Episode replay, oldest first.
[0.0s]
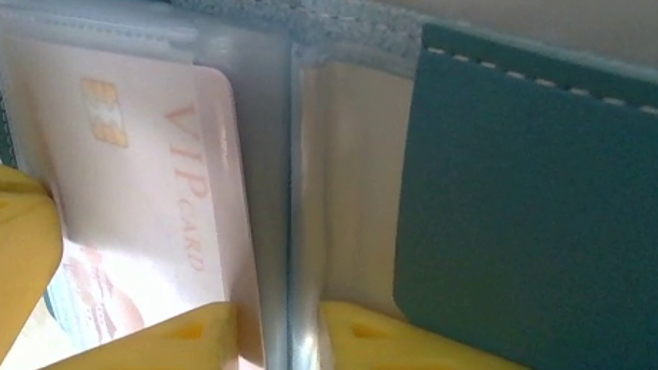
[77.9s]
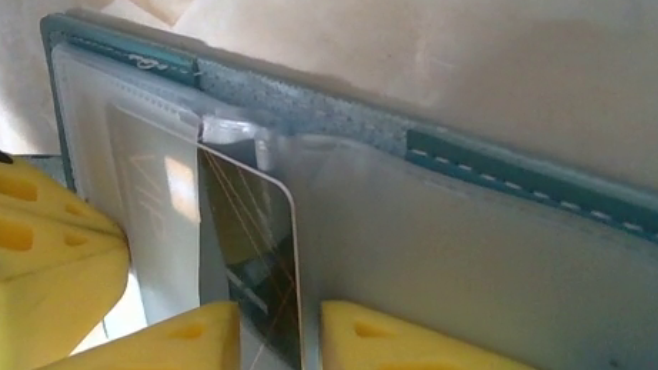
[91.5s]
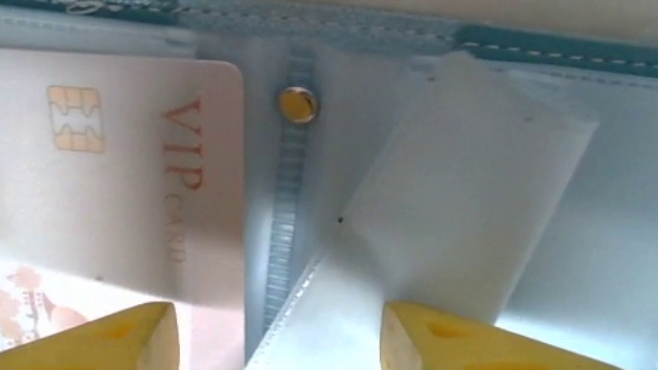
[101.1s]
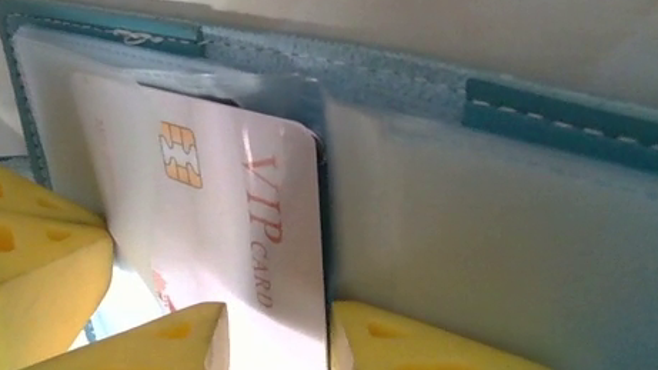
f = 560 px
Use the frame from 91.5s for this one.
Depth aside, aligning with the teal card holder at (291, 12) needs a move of 0.2 cm right and 4.9 cm up.
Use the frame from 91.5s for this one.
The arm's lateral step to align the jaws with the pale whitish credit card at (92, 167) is 3.2 cm left.
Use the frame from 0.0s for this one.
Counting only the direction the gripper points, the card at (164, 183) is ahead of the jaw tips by 0.9 cm.
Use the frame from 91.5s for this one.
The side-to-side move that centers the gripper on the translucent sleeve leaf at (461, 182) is 2.7 cm right.
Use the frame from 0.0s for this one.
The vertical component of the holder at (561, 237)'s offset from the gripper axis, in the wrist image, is 3.4 cm up.
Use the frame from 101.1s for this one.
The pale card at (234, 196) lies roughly 2.3 cm from the fingertips.
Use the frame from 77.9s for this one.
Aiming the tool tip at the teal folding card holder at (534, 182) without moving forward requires 2.8 cm right and 3.9 cm up.
